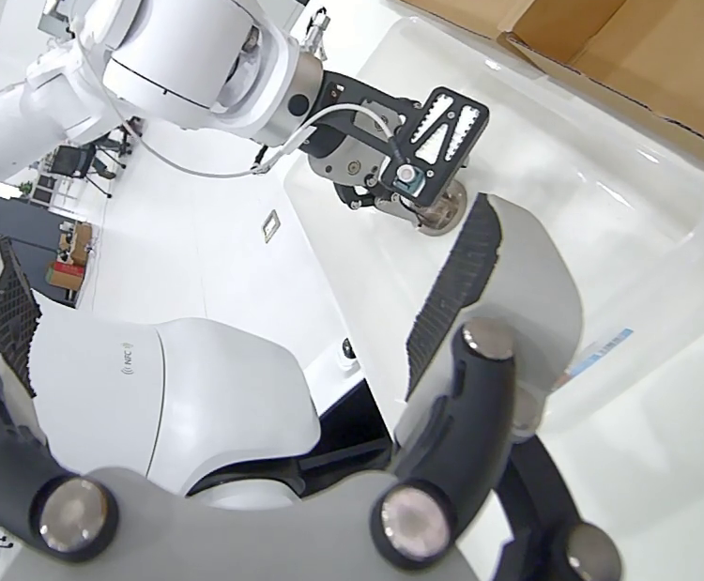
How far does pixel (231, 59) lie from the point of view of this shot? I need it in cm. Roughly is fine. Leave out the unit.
27

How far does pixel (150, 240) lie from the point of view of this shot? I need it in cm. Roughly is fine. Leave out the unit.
342

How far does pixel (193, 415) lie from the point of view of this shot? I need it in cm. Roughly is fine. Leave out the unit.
44

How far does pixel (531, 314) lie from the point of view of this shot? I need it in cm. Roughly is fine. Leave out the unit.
9

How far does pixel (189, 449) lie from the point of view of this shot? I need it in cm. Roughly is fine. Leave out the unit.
43

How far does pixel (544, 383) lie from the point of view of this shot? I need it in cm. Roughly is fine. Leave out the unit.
9

